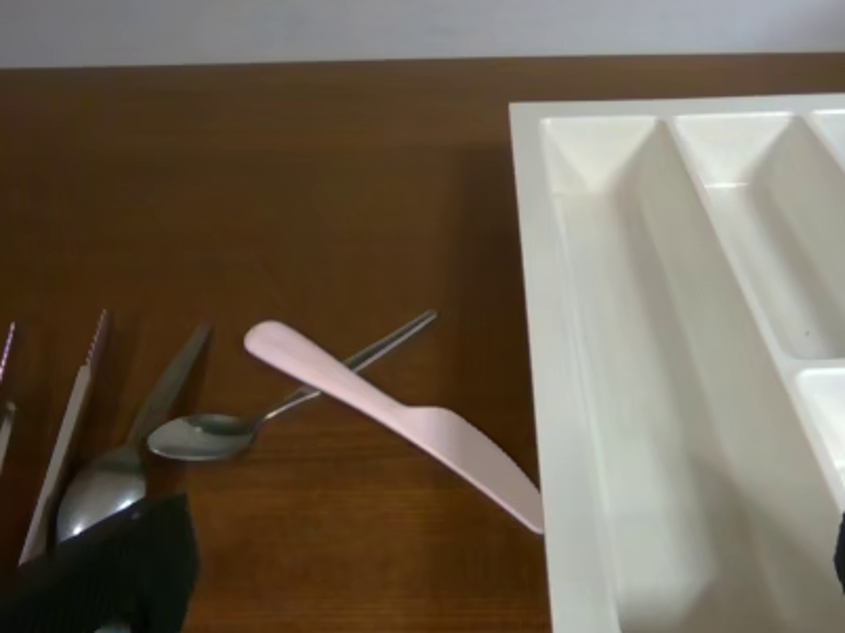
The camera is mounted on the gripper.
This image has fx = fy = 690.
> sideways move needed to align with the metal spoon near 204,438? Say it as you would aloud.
one hundred thirty millimetres to the left
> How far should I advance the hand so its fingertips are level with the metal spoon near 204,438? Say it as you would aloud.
one hundred fifty-two millimetres
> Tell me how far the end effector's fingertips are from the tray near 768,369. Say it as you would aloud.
one hundred ninety-one millimetres
